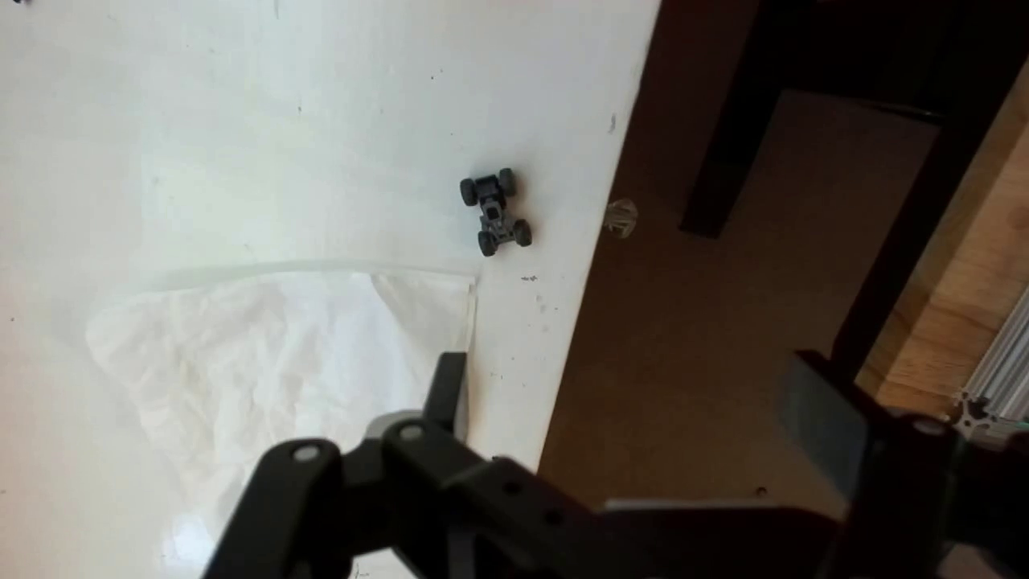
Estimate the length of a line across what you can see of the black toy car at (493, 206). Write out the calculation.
Actual size: about 3.2 cm
Edge pixels: (484, 177), (505, 242)
Size in pixels = sqrt((505 - 484)^2 + (242 - 177)^2) = 68 px
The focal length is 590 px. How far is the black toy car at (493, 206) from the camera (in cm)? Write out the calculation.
Distance from the camera = focal length * actual size / size in pixels = 590 * 3.2 / 68 = 27.8 cm
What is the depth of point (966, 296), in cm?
36.9
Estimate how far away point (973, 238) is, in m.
0.361
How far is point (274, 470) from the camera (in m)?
0.103
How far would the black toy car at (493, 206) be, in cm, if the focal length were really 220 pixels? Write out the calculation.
Distance from the camera = focal length * actual size / size in pixels = 220 * 3.2 / 68 = 10.4 cm
